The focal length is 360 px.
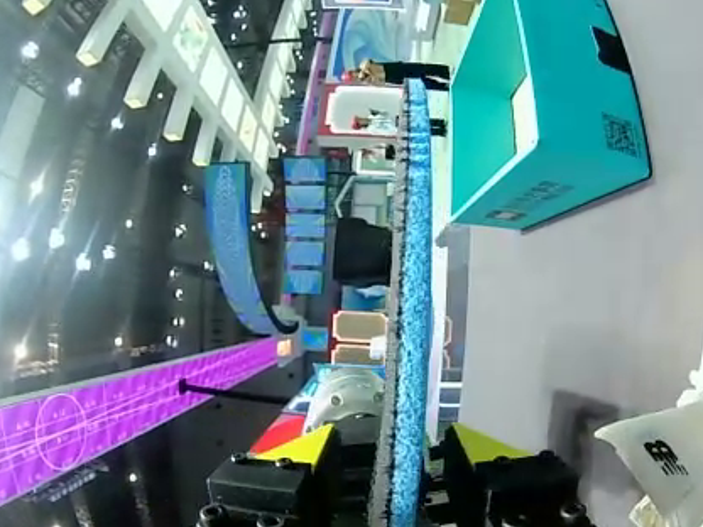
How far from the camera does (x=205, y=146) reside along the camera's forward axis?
6.886m

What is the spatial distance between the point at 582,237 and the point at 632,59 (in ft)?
0.808

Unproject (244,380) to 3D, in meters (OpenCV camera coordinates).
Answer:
(-2.540, 2.648, 7.739)

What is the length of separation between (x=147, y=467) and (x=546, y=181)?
25.572 ft

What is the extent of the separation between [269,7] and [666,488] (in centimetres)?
1014.0

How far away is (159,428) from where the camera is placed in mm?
6233

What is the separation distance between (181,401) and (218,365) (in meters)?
1.238

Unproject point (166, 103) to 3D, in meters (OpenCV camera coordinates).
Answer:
(-3.663, -3.156, 5.840)

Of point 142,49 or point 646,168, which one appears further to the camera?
point 142,49

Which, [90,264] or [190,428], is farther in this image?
[190,428]

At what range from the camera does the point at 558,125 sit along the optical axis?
261mm

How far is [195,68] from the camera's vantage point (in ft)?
19.936

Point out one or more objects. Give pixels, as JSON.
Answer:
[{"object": "insole", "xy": [406, 298]}]

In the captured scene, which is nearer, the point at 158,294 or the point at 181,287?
the point at 158,294

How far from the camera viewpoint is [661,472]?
79mm

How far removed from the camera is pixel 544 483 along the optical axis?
6.5cm

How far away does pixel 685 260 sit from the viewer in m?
0.210

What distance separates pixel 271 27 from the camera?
7596mm
